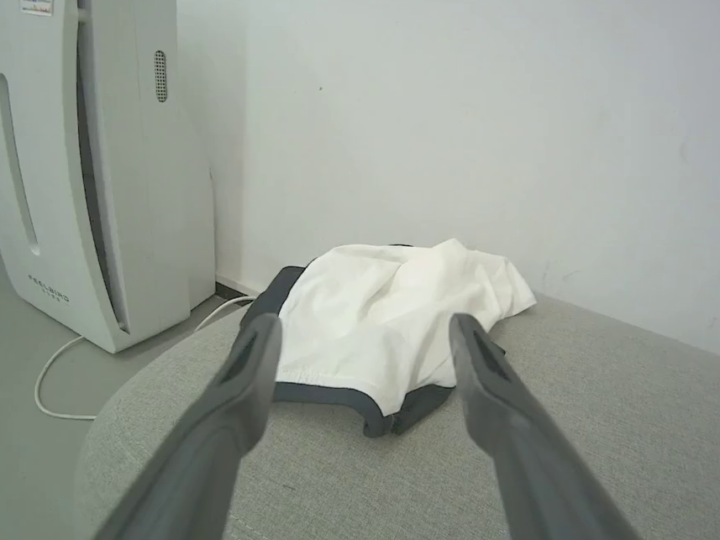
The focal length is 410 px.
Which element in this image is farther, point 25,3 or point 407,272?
point 25,3

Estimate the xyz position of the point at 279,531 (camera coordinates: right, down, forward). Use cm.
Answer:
(-4.9, 15.8, 25.0)

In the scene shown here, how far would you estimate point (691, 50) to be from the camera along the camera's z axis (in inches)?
20.76

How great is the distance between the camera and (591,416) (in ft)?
1.064

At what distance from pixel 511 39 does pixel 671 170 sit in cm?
31.9

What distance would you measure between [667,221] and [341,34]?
0.655 m

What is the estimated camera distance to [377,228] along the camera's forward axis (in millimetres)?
875

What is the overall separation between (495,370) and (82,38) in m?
0.820

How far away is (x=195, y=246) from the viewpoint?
104.2 centimetres

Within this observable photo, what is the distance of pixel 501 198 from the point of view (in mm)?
724

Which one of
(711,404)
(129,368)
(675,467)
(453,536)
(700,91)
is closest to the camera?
(453,536)

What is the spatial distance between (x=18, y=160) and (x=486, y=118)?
2.850 feet

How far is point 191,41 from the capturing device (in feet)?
3.180

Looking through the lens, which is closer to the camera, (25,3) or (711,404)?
(711,404)

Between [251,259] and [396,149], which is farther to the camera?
[251,259]

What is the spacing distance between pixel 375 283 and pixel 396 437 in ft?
0.507

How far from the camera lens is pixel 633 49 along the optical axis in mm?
561

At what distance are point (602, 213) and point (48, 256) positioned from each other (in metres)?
1.053

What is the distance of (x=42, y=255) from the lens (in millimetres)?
863

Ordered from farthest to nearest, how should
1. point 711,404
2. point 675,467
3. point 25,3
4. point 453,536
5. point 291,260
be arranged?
point 291,260, point 25,3, point 711,404, point 675,467, point 453,536

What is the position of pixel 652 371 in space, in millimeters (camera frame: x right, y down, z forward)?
(292, 102, 396)

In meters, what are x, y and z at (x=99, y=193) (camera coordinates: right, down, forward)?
(-0.477, -0.140, 0.765)

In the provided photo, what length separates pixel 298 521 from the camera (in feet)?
0.832
